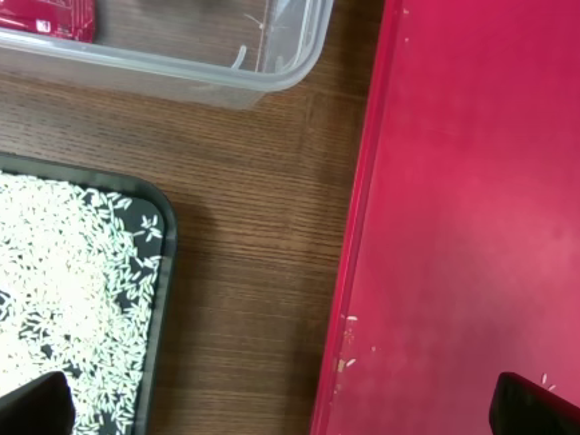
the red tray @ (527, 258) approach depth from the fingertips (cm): 18.1
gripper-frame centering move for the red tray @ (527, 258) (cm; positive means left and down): [-16.0, 6.3]
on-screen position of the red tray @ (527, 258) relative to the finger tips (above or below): above
